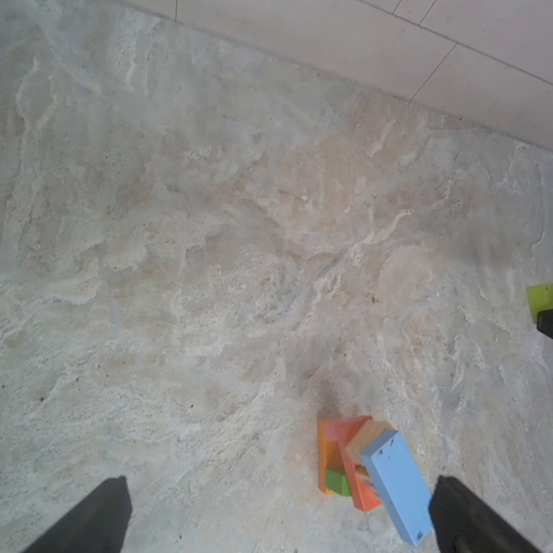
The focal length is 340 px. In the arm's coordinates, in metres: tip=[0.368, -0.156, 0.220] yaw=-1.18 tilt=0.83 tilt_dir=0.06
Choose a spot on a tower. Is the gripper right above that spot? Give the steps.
Tower: at (342, 450)
Spot straight below the gripper: (189, 441)
Offset right in the picture ≈ 0.115 m
Offset up in the picture ≈ -0.007 m
Picture right, in the arm's axes = (cos(yaw), sin(yaw)) = (cos(-1.18), sin(-1.18)) = (0.381, -0.925)
Picture up, in the arm's axes = (-sin(yaw), cos(yaw)) = (0.925, 0.381)
Move = offset right × picture right + offset up × picture up = 0.115 × (0.381, -0.925) + (-0.007) × (0.925, 0.381) = (0.037, -0.109) m
New position = tip + move = (0.368, -0.156) + (0.037, -0.109) = (0.405, -0.265) m
Distance to move = √(0.037² + (-0.109)²) = 0.115 m
Lined up (within 0.02 m)? 0.115 ≥ 0.02, so no
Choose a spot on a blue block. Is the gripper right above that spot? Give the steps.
Blue block: at (396, 484)
Spot straight below the gripper: (189, 441)
Offset right in the picture ≈ 0.123 m
Offset up in the picture ≈ -0.022 m
Picture right, in the arm's axes = (cos(yaw), sin(yaw)) = (cos(-1.18), sin(-1.18)) = (0.381, -0.925)
Picture up, in the arm's axes = (-sin(yaw), cos(yaw)) = (0.925, 0.381)
Move = offset right × picture right + offset up × picture up = 0.123 × (0.381, -0.925) + (-0.022) × (0.925, 0.381) = (0.027, -0.122) m
New position = tip + move = (0.368, -0.156) + (0.027, -0.122) = (0.395, -0.278) m
Distance to move = √(0.027² + (-0.122)²) = 0.125 m
Lined up (within 0.02 m)? 0.125 ≥ 0.02, so no
